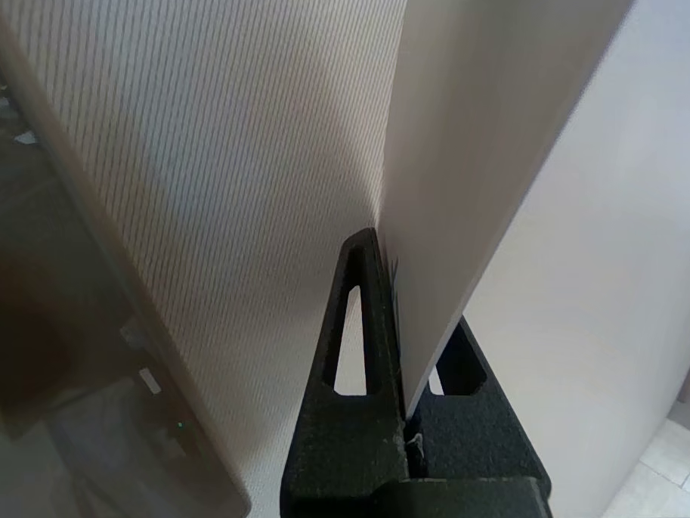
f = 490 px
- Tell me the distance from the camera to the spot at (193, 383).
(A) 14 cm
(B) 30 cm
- A
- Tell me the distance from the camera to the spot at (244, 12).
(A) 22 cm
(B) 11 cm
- B
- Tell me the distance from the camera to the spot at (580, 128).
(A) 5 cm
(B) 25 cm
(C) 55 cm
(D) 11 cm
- B
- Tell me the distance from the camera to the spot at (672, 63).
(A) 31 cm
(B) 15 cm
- A
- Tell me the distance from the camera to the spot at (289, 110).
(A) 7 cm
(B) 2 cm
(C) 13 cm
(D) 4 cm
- C
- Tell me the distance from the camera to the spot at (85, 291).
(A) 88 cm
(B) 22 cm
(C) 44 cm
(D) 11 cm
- D
